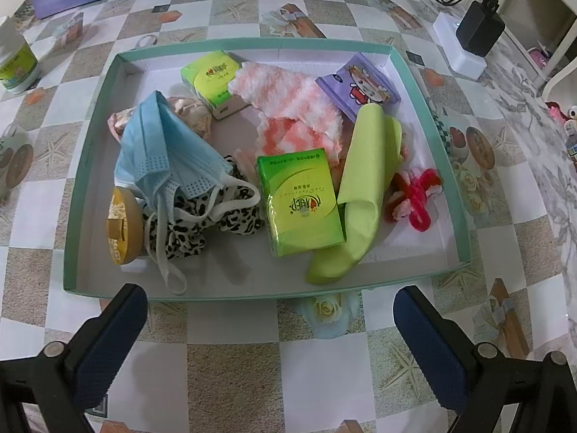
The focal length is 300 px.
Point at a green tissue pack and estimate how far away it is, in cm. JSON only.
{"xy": [301, 206], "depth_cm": 18.2}
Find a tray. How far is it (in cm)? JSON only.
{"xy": [237, 267], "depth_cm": 20.1}
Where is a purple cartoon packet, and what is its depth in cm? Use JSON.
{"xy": [357, 84], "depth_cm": 21.4}
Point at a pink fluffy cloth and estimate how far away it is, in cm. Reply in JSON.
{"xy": [301, 119], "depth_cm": 20.5}
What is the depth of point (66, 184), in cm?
22.4
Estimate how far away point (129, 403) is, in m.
0.151
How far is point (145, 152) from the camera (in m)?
0.157
